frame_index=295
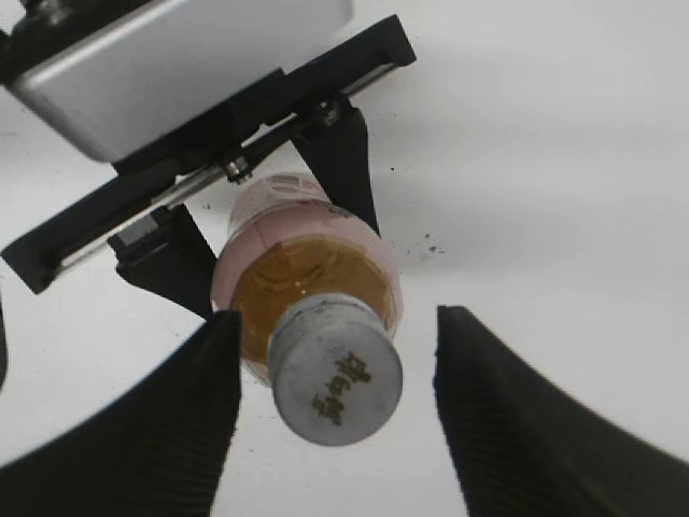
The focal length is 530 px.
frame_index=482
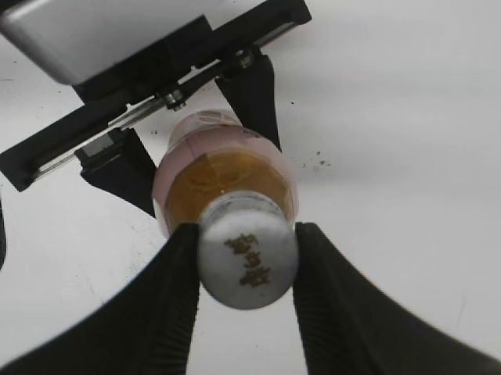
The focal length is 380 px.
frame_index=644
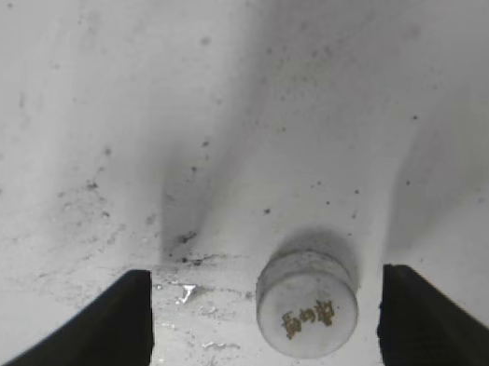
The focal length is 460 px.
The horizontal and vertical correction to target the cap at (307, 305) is 0.4 inches right and 0.1 inches down.
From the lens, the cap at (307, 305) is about 4.9 inches away.
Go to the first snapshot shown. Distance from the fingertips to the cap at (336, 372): 0.6 inches.
